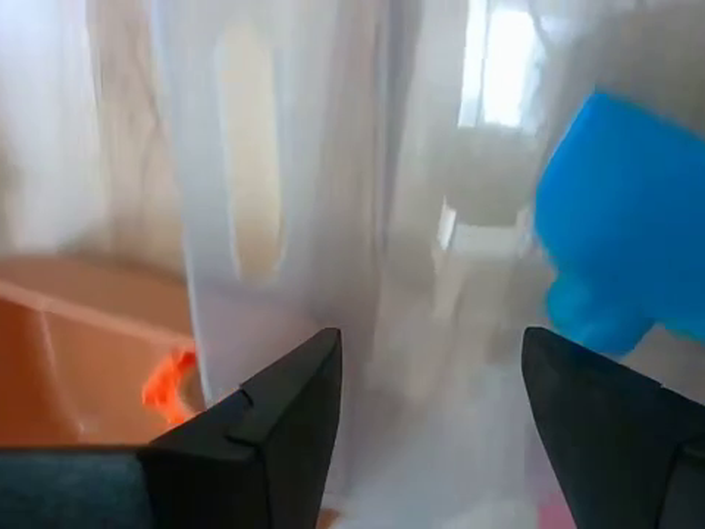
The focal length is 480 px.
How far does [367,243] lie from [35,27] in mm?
158

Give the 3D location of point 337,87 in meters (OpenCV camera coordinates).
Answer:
(-0.005, -0.057, 0.154)

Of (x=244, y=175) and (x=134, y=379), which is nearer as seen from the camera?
(x=244, y=175)

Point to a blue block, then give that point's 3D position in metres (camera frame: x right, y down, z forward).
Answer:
[677,252], at (0.073, -0.003, 0.102)

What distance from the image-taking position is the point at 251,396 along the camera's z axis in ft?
0.242

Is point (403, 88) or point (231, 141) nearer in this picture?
point (403, 88)

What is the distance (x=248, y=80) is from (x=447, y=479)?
17.4 cm

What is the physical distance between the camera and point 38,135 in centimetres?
21.8

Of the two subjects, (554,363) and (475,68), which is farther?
(475,68)

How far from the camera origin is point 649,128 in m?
0.097

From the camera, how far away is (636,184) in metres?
0.101

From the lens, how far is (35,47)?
20.0cm

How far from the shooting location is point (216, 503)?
1.91 inches

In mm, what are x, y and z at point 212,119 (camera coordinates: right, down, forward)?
(-51, -53, 178)

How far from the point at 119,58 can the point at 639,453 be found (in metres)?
0.204

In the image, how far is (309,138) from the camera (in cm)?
16.5

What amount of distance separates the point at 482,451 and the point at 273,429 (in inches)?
5.72

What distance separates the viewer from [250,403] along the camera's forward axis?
7.1 centimetres
